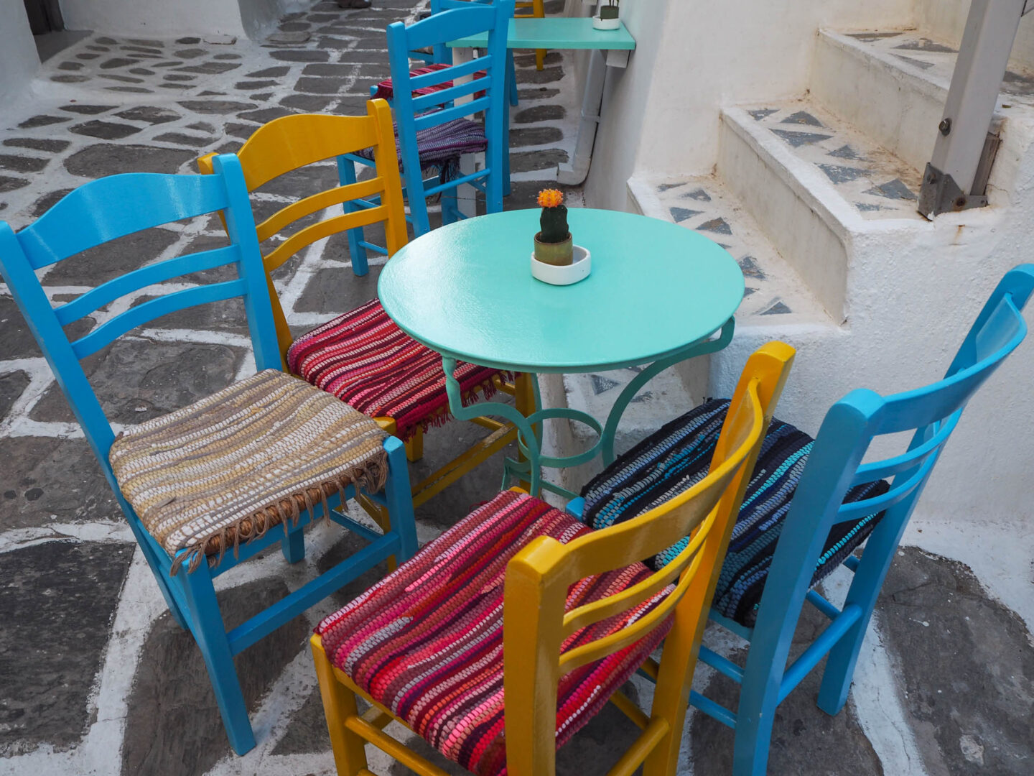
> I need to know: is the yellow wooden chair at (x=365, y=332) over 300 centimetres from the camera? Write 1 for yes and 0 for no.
0
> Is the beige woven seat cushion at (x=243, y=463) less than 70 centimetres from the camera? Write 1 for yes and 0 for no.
0
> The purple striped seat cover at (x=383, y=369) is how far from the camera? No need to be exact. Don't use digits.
One hundred eighty-seven centimetres.
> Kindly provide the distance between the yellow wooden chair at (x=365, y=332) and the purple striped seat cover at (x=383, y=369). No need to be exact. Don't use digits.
Thirteen centimetres.
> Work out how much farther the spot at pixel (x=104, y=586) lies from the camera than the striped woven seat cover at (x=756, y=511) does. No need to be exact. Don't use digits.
Forty-three centimetres.
